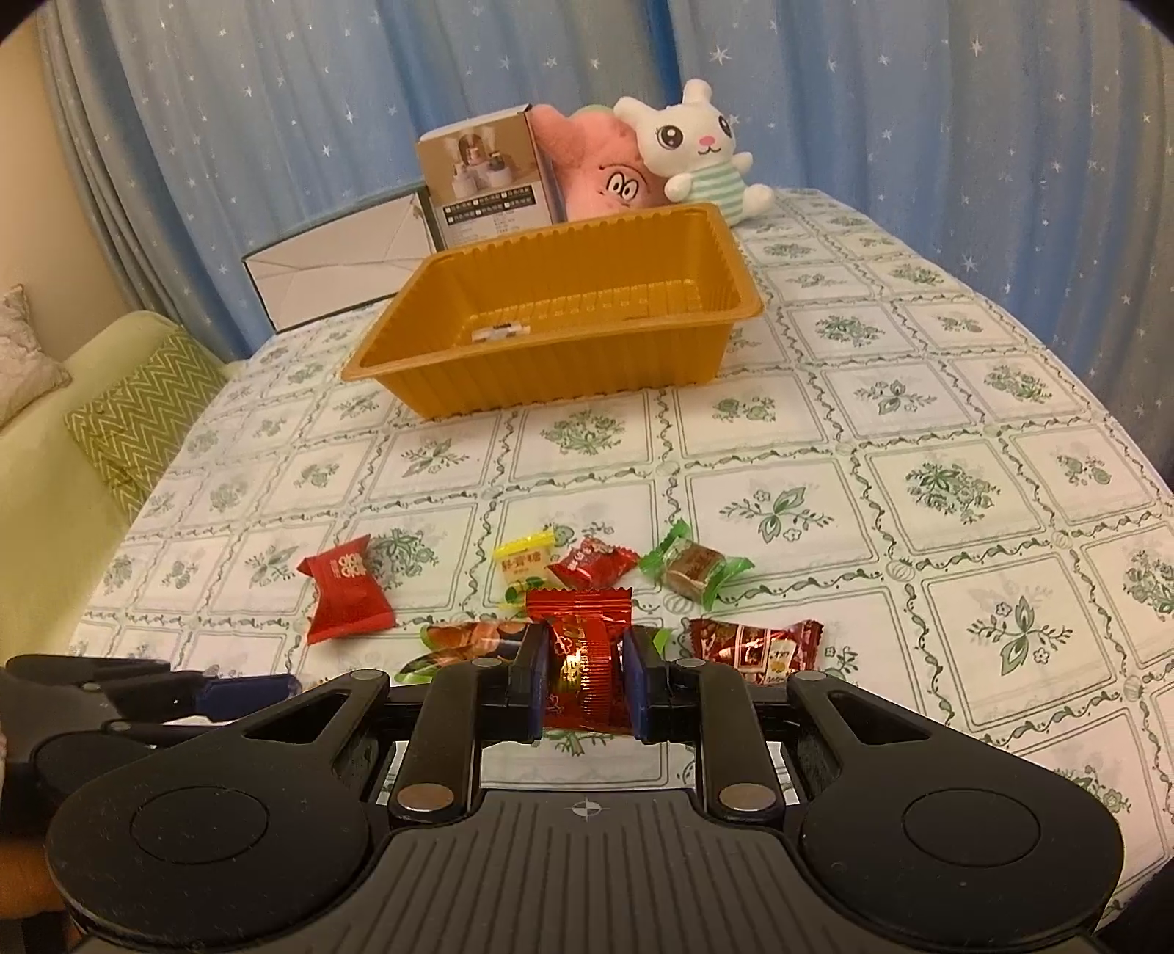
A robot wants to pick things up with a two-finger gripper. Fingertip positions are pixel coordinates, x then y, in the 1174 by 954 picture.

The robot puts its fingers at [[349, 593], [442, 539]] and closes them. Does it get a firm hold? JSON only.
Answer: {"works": false, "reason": "finger_hits_object"}

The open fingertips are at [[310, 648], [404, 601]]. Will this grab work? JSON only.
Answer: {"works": false, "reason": "slips"}

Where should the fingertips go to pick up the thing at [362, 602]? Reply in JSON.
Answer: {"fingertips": [[307, 612], [395, 569]]}

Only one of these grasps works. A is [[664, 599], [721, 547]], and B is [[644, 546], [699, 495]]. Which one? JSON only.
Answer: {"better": "A", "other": "misses"}

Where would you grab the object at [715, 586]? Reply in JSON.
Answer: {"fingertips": [[661, 607], [723, 540]]}

